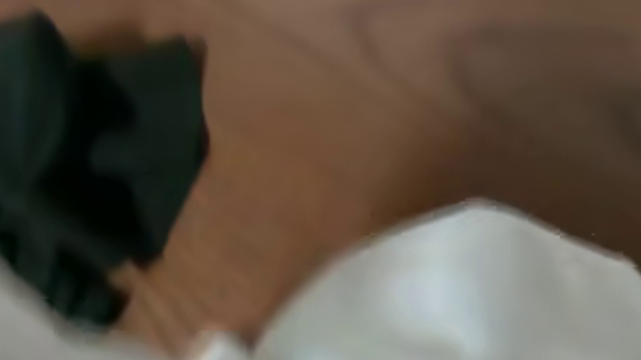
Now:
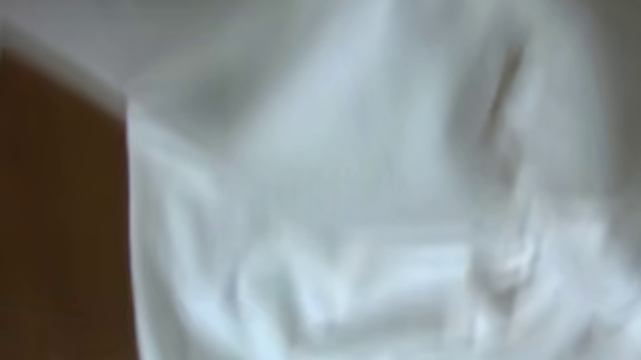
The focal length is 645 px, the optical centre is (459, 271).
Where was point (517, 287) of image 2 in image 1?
out of view
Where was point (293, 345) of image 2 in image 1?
out of view
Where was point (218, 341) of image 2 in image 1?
out of view
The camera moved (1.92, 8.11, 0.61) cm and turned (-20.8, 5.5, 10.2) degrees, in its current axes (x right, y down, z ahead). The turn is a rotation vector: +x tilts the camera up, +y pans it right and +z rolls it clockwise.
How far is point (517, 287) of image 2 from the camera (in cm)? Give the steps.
In image 1: out of view, so can't triangulate
Estimated depth ≈ 27.1 cm
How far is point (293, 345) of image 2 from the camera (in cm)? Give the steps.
In image 1: out of view, so can't triangulate
Estimated depth ≈ 30.2 cm
